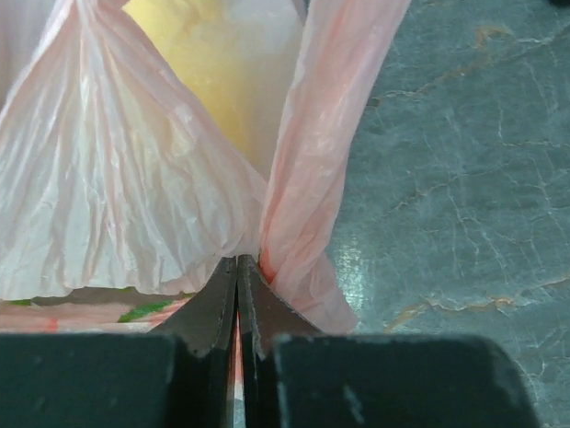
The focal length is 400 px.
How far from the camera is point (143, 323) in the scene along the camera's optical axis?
15.8 centimetres

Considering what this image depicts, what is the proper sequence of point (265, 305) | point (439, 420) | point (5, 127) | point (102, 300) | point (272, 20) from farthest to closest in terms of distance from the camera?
1. point (272, 20)
2. point (102, 300)
3. point (5, 127)
4. point (265, 305)
5. point (439, 420)

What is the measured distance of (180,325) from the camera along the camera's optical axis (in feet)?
0.263

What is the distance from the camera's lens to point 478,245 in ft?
0.763

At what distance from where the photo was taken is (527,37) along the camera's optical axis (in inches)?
9.15

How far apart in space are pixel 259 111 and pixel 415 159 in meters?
0.092

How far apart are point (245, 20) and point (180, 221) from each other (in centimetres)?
13.5

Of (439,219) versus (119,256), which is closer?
(119,256)

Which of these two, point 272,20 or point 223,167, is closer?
point 223,167

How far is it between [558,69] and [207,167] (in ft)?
0.669

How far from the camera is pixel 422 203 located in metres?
0.234

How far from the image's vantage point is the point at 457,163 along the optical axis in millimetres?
234

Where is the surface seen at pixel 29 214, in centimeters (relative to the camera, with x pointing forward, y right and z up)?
(14.7, -10.2, 0.0)

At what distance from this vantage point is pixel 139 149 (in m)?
0.148

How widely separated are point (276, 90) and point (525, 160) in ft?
0.466

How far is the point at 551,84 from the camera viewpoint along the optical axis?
0.760ft

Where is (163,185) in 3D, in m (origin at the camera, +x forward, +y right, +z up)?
(0.148, -0.047, 0.011)
